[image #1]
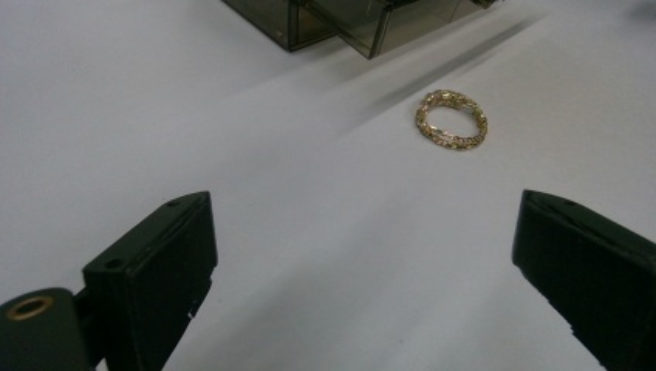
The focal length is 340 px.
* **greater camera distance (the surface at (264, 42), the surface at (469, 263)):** the surface at (264, 42)
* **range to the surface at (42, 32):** 22.5 cm
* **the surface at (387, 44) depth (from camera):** 19.0 cm
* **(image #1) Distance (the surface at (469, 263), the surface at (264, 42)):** 20.2 cm
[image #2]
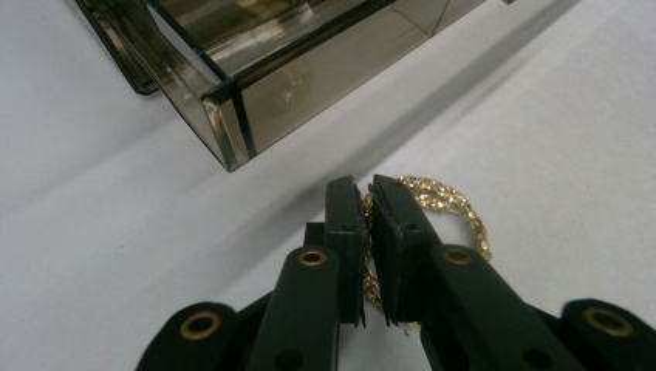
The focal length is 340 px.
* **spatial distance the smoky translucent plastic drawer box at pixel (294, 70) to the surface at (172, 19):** 2.6 cm
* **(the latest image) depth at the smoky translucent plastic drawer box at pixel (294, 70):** 6.9 cm
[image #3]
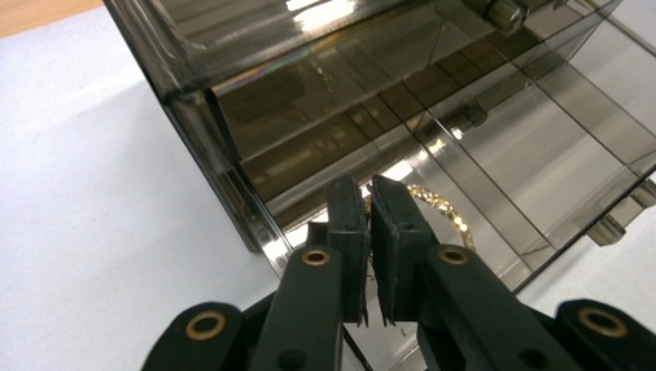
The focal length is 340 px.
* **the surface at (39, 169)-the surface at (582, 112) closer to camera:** the surface at (39, 169)
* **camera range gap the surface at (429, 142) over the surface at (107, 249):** 3.2 cm
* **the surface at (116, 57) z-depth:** 21.0 cm
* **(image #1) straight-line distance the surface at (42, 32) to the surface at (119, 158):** 13.7 cm
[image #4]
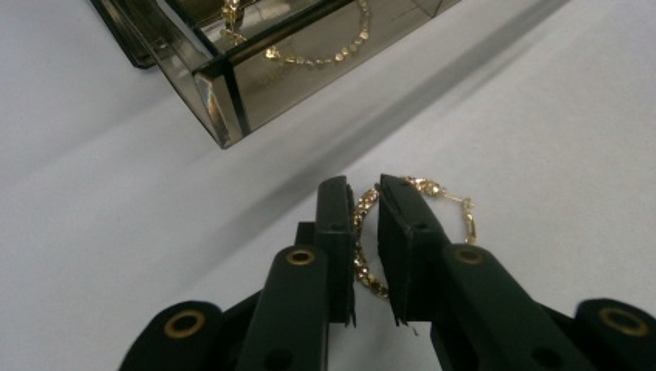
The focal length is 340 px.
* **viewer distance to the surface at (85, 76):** 13.1 cm
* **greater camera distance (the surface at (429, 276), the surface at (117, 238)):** the surface at (117, 238)
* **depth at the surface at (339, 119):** 13.1 cm
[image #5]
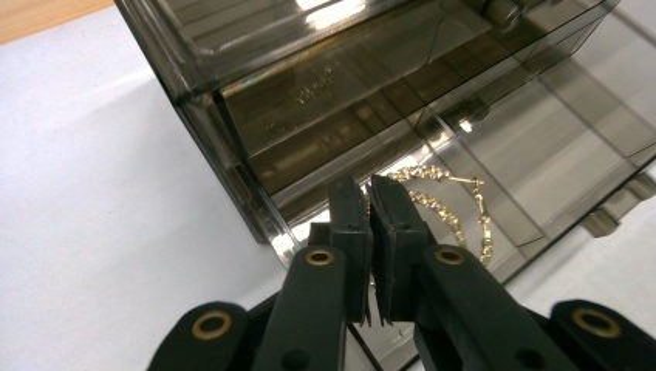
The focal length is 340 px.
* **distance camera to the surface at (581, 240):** 16.5 cm
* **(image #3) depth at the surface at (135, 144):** 18.1 cm
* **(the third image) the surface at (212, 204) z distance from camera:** 16.6 cm
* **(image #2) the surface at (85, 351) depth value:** 9.5 cm
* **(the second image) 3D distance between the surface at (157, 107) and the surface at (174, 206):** 4.5 cm
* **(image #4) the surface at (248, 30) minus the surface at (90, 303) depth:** 4.4 cm
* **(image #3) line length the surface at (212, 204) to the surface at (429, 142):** 12.0 cm
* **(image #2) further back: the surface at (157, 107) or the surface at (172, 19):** the surface at (157, 107)
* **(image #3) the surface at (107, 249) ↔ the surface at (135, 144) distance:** 5.9 cm
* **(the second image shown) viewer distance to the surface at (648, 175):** 13.1 cm
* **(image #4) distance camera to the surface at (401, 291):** 7.8 cm
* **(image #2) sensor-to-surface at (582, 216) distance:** 12.2 cm
